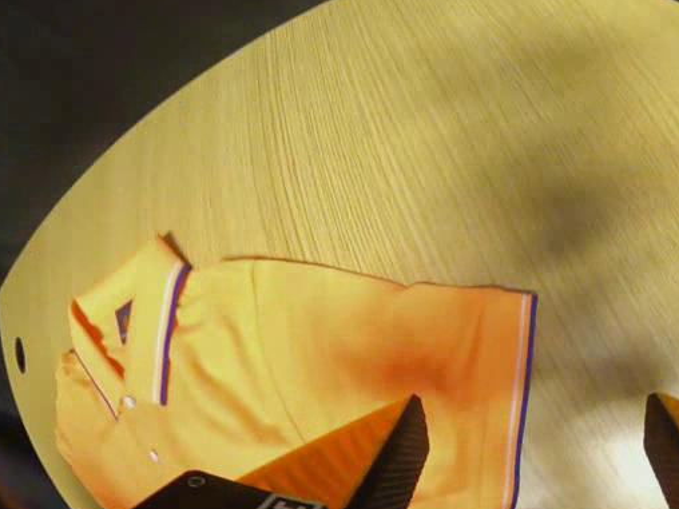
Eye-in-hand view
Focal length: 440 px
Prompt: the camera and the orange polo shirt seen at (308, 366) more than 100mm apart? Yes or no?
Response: Yes.

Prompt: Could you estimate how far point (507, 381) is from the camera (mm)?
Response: About 163mm.

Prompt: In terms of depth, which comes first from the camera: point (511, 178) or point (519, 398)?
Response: Point (519, 398).

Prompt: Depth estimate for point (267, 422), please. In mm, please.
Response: About 216mm.

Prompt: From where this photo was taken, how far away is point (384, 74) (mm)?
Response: About 240mm.

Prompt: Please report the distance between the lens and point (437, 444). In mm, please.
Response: About 168mm.

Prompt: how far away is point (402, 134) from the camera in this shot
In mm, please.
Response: About 219mm.

